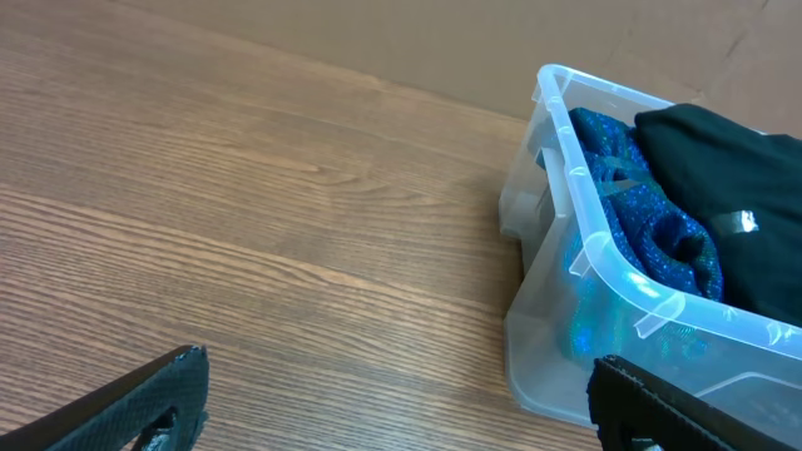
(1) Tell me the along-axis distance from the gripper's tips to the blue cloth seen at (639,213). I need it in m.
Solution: approximately 0.135 m
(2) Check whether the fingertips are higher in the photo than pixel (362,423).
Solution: yes
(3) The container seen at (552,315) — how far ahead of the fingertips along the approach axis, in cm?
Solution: approximately 10.5 cm
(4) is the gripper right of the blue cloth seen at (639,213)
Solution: no
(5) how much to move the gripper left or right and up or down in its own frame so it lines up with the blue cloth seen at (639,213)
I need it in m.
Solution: 0.132 m right, 0.021 m down
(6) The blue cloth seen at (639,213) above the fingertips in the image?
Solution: yes
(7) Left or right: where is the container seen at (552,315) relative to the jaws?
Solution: right
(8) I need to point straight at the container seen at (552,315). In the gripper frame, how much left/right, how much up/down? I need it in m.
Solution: 0.081 m right, 0.067 m down
